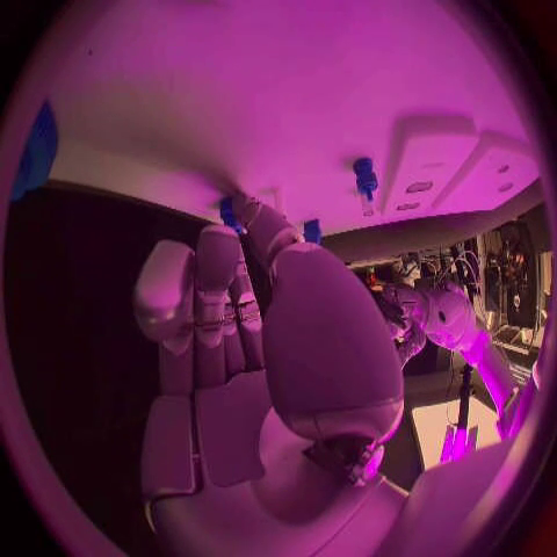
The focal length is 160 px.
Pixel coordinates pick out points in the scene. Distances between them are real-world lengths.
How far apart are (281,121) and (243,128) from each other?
18 millimetres

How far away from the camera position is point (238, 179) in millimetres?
98

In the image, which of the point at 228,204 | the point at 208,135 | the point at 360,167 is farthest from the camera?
the point at 228,204

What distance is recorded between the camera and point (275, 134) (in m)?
0.066

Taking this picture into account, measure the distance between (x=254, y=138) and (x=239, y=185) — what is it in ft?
0.129

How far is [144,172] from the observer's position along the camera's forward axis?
0.068 metres

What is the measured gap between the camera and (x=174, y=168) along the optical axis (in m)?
0.075

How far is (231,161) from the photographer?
0.081 meters

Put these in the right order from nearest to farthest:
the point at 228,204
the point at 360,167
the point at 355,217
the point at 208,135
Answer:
the point at 208,135
the point at 360,167
the point at 228,204
the point at 355,217

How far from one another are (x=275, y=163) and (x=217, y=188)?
0.045m

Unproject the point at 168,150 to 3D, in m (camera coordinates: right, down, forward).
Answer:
(-0.055, -0.054, 0.061)

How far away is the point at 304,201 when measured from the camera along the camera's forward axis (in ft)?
0.446

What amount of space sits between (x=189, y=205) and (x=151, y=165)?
52 mm

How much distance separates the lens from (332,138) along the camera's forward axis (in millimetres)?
69

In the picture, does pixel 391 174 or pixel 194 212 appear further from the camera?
pixel 194 212

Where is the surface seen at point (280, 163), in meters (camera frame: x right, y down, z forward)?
(0.004, -0.057, 0.087)

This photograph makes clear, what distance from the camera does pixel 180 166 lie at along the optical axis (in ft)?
0.245

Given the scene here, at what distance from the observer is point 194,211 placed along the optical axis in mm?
127

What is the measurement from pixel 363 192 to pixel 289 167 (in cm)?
5.0

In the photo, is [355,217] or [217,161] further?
[355,217]

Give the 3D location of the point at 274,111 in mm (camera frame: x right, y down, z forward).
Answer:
(0, -58, 54)

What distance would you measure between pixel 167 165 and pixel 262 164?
0.189 feet

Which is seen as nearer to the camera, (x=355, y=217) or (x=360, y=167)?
(x=360, y=167)
